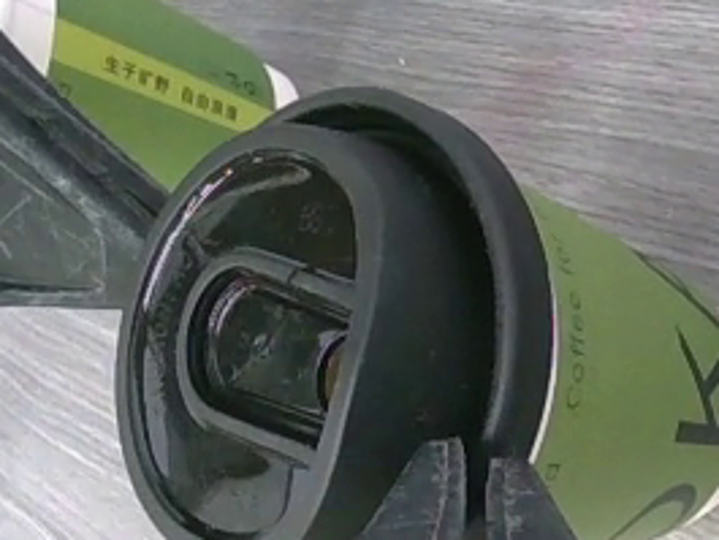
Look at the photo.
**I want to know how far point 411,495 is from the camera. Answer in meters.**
0.123 meters

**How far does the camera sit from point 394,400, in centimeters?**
14.2 centimeters

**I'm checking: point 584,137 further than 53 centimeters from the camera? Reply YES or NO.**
NO

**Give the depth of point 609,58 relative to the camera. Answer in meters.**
0.270 meters

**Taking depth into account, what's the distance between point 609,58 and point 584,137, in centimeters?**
2.1 centimeters

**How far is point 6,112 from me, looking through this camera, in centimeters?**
18.9 centimeters

